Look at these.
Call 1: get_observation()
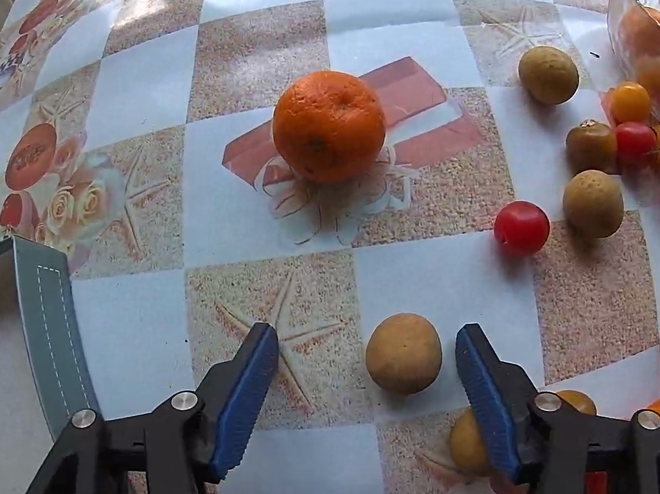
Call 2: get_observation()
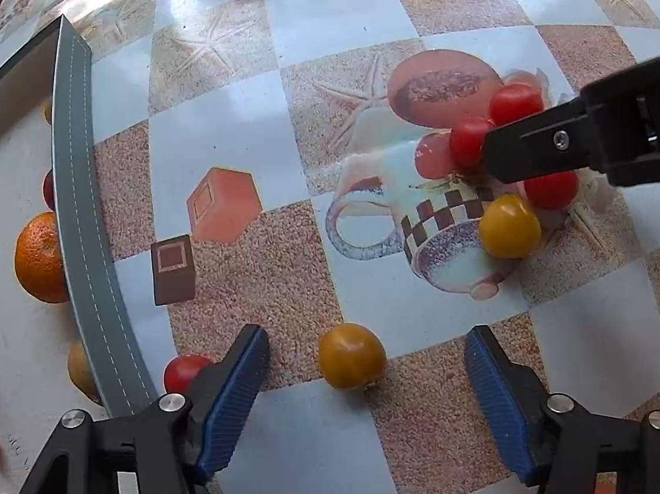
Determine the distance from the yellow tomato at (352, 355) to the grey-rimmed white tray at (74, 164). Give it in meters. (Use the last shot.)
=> 0.136
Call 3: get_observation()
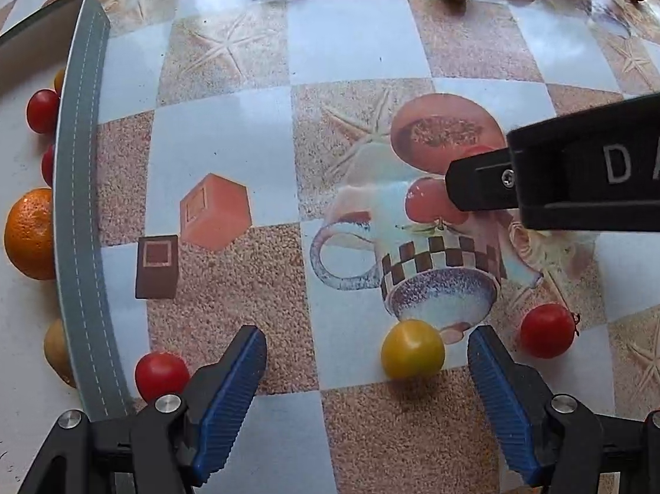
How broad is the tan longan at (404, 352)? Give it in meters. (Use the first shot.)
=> 0.023
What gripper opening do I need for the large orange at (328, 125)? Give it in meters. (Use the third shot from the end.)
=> 0.037
